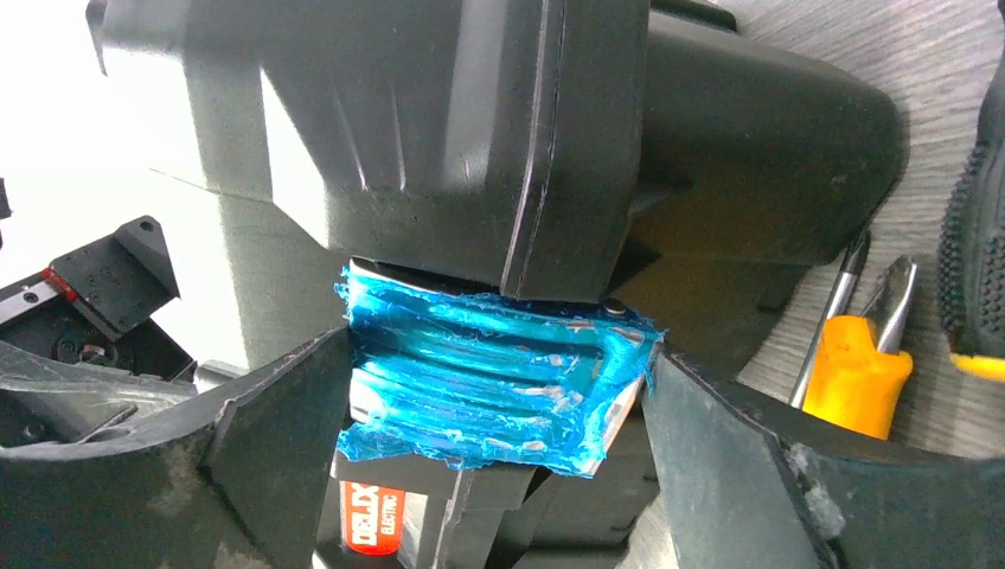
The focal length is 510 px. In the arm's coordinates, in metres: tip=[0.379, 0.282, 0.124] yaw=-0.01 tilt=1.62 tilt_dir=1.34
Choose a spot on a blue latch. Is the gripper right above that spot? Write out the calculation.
Blue latch: at (474, 403)
Spot straight below the gripper: (796, 392)
Offset right in the picture: about -0.011 m
Offset up in the picture: about -0.014 m
Picture right, in the arm's axes = (cos(yaw), sin(yaw)) = (cos(-0.01), sin(-0.01)) = (1.000, -0.010)
Picture up, in the arm's axes = (-sin(yaw), cos(yaw)) = (0.010, 1.000)
Move = offset right * picture right + offset up * picture up = -0.011 * (1.000, -0.010) + (-0.014) * (0.010, 1.000) = (-0.011, -0.014) m
Goal = tip + move = (0.379, 0.282) + (-0.011, -0.014) = (0.368, 0.268) m
Length of the move = sqrt((-0.011)^2 + (-0.014)^2) = 0.018 m
Lined up (within 0.02 m)? 0.018 < 0.02, so yes
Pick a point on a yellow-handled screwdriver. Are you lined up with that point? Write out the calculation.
Yellow-handled screwdriver: at (847, 385)
Spot straight below the gripper: (796, 392)
Offset right in the picture: about 0.026 m
Offset up in the picture: about -0.022 m
Picture right, in the arm's axes = (cos(yaw), sin(yaw)) = (cos(-0.01), sin(-0.01)) = (1.000, -0.010)
Picture up, in the arm's axes = (-sin(yaw), cos(yaw)) = (0.010, 1.000)
Move = offset right * picture right + offset up * picture up = 0.026 * (1.000, -0.010) + (-0.022) * (0.010, 1.000) = (0.026, -0.022) m
Goal = tip + move = (0.379, 0.282) + (0.026, -0.022) = (0.405, 0.260) m
Length of the move = sqrt(0.026^2 + (-0.022)^2) = 0.034 m
Lined up (within 0.02 m)? 0.034 >= 0.02, so no
